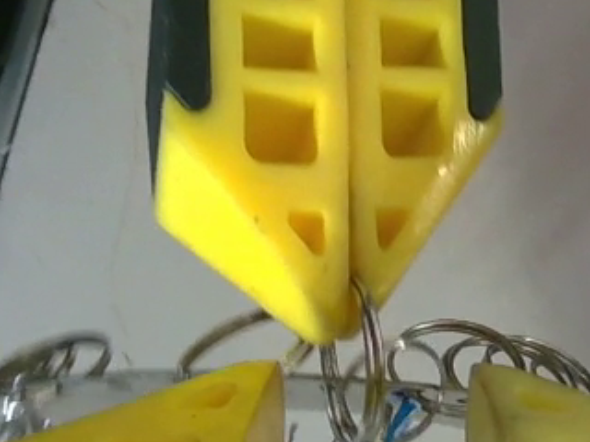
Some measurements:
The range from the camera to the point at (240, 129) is 0.096 meters.
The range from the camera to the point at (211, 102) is 0.095 meters.
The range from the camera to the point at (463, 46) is 0.106 meters.
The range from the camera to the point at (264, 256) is 0.098 meters.
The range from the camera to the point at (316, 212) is 0.097 meters.
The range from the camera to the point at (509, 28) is 0.441 meters.
